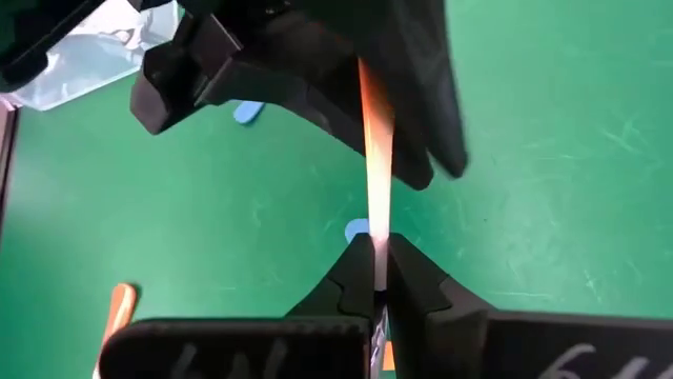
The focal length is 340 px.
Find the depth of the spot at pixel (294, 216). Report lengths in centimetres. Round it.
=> The camera is 23cm from the spot at pixel (294, 216).
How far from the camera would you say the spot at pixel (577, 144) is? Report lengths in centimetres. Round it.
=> I'd estimate 19cm.
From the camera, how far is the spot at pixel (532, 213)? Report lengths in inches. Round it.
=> Approximately 7in.
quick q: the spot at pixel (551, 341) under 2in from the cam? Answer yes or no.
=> Yes.
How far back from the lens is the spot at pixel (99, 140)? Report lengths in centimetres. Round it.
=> The camera is 32cm from the spot at pixel (99, 140).
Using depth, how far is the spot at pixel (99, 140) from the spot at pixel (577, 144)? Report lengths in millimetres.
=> Around 382mm, point to point.
